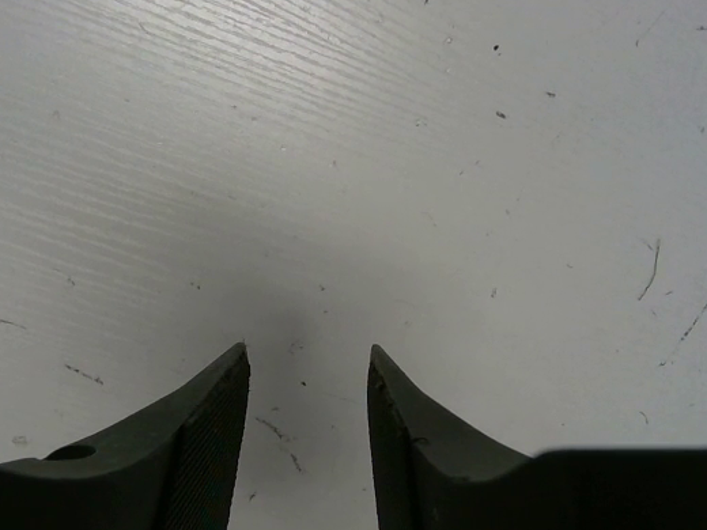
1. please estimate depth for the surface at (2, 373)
~0.200 metres
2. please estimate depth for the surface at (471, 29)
~0.207 metres
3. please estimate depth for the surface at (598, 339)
~0.253 metres
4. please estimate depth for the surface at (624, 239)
~0.243 metres
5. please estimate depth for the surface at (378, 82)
~0.205 metres
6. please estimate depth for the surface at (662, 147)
~0.235 metres
